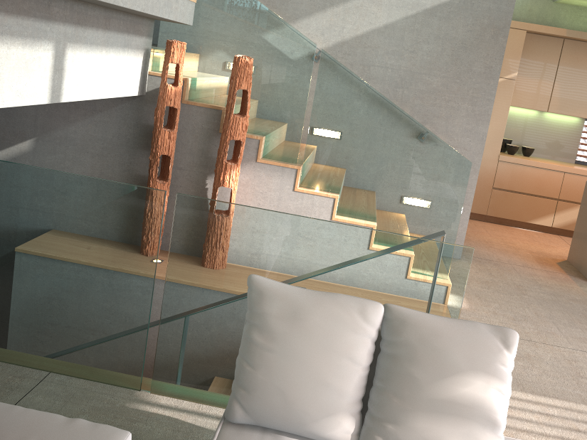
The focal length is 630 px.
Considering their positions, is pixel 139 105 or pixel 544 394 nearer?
pixel 544 394

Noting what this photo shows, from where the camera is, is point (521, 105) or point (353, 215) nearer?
point (353, 215)

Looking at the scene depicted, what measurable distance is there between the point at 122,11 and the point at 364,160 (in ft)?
6.69

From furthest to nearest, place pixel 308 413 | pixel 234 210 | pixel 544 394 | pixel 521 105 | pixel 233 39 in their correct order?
pixel 521 105 → pixel 233 39 → pixel 544 394 → pixel 234 210 → pixel 308 413

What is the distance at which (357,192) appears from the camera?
4868 mm

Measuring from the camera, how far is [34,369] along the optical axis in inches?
122

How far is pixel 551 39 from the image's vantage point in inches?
305

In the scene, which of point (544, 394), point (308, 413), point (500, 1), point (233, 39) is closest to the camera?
point (308, 413)

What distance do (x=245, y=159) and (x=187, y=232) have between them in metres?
2.04

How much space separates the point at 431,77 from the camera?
5869 mm

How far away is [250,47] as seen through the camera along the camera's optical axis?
471 cm

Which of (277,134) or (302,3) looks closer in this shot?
(277,134)

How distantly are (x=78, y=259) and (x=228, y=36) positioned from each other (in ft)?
7.93

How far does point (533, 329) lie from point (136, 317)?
9.98 ft

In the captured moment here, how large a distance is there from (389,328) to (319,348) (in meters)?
0.25

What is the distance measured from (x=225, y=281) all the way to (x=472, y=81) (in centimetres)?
390

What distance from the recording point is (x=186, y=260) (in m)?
2.89

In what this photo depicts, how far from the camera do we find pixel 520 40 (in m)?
7.59

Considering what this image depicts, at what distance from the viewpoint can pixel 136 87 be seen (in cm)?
458

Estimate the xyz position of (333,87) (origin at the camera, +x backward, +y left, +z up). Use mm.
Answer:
(-4705, -302, 1003)

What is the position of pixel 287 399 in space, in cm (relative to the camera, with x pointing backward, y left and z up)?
(-214, 2, -60)

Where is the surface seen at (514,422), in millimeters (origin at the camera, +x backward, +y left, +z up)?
(-3326, -1144, -1048)

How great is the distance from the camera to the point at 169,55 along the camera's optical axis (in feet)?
14.8
